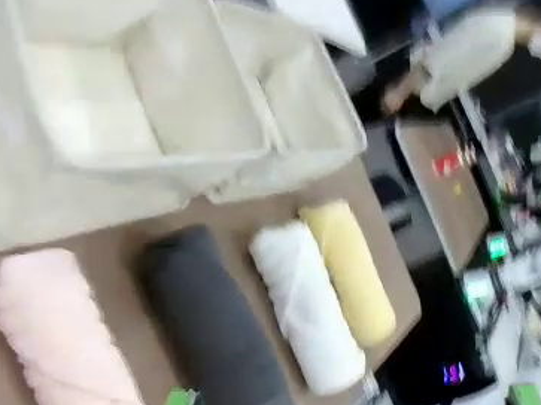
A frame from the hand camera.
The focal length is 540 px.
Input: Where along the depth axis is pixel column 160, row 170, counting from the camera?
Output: 41.2 centimeters
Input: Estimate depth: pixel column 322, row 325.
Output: 62.4 centimeters
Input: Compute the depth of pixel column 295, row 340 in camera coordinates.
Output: 63.7 centimeters
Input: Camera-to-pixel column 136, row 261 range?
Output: 52.1 centimeters
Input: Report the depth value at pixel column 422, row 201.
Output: 210.9 centimeters
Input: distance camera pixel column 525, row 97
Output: 377.1 centimeters
